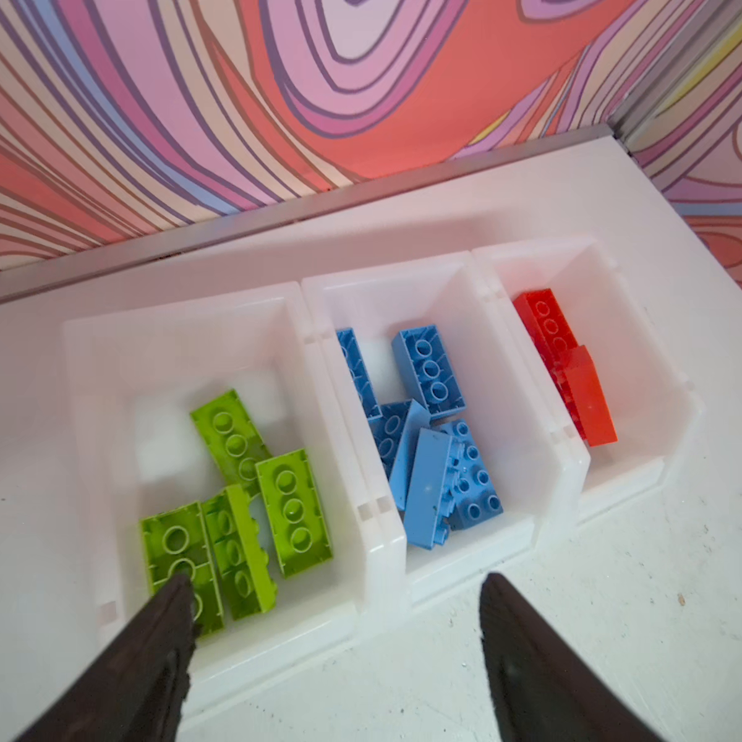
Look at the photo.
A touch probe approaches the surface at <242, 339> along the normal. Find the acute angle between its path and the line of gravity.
87 degrees
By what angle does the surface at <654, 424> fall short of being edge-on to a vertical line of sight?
3 degrees
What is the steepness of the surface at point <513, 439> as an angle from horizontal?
88 degrees
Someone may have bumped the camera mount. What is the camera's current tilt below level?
61 degrees
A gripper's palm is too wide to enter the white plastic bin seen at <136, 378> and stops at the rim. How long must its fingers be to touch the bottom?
76 millimetres
